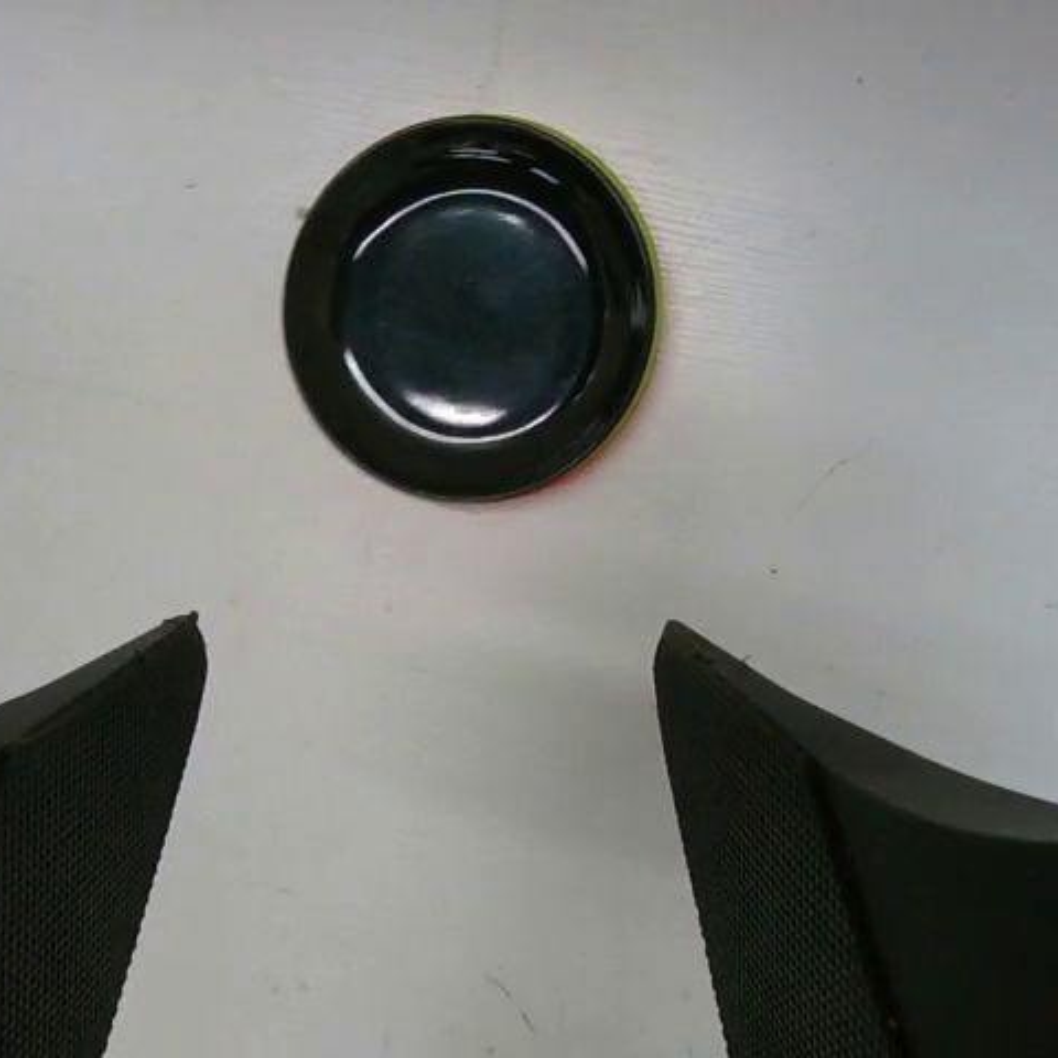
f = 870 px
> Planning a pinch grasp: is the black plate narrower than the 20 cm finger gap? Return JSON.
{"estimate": true}
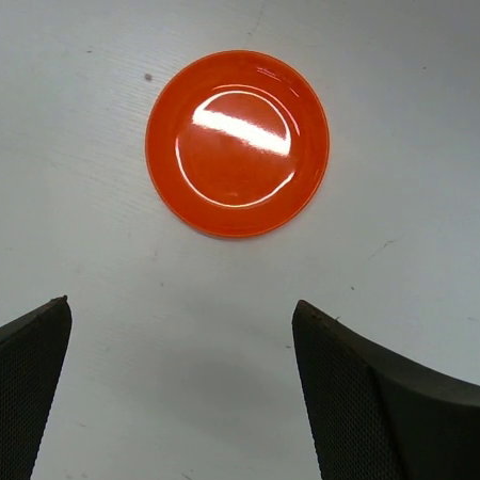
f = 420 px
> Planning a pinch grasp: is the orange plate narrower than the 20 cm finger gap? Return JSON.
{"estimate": true}
